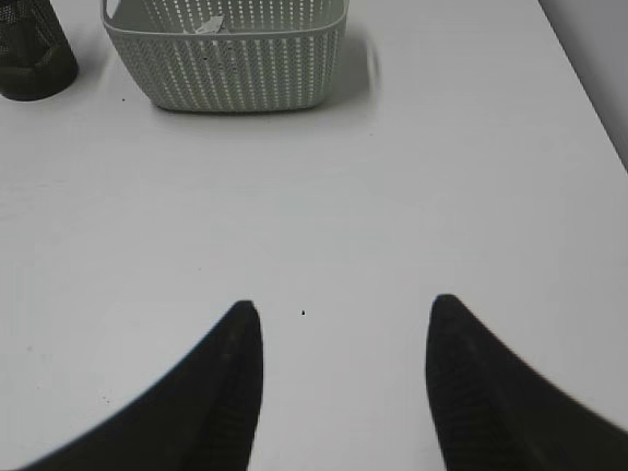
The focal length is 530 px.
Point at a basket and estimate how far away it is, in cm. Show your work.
Position in the image: (204, 49)
Opposite edges: (117, 49), (340, 49)
Size in pixels = 340 - 117 = 223 px
True size: about 18.2 cm
Distance from the camera = focal length * true size / size in pixels = 530 * 18.2 / 223 = 43.3 cm
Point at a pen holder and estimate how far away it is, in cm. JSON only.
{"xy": [37, 60], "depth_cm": 49.1}
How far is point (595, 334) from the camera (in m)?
0.36
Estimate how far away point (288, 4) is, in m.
0.55
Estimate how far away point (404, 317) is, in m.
0.37
